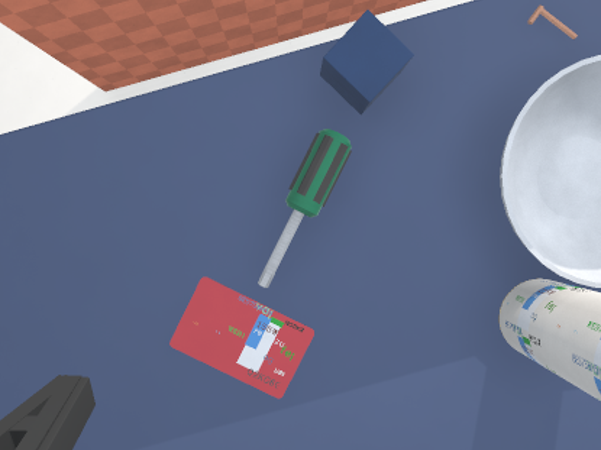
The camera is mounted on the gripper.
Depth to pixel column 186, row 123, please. 33.5 cm
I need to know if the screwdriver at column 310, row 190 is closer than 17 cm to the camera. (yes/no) No
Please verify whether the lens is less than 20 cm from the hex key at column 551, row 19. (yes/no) No
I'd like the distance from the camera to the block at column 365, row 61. 29.9 cm
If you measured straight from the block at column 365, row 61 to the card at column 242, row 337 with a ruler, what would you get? 19.3 cm
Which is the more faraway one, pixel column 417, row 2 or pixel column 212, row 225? Pixel column 417, row 2
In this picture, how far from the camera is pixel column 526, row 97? 33.8 cm
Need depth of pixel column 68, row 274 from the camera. 33.5 cm
